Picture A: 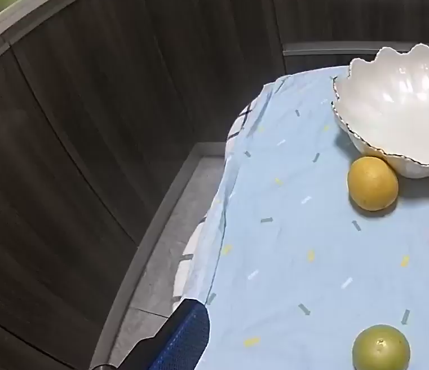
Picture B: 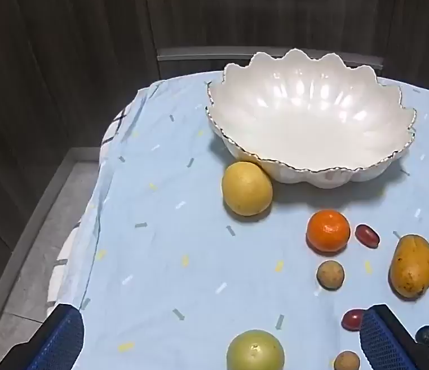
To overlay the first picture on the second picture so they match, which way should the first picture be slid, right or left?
Left.
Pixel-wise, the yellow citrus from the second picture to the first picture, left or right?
Right.
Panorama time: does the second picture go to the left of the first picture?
No.
